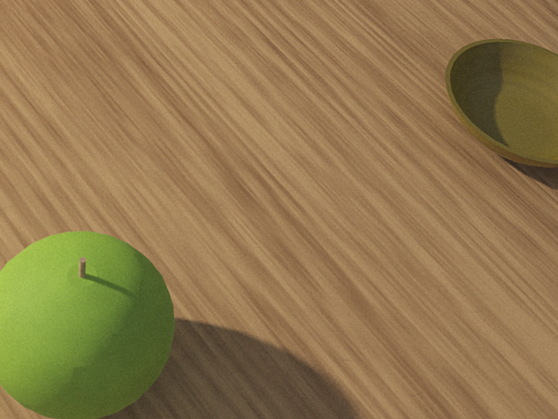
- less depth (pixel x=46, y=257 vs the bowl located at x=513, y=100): pixel x=46, y=257
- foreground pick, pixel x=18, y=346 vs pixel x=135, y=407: pixel x=18, y=346
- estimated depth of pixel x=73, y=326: 32.8 cm
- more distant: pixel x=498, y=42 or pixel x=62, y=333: pixel x=498, y=42
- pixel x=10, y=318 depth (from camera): 33.2 cm
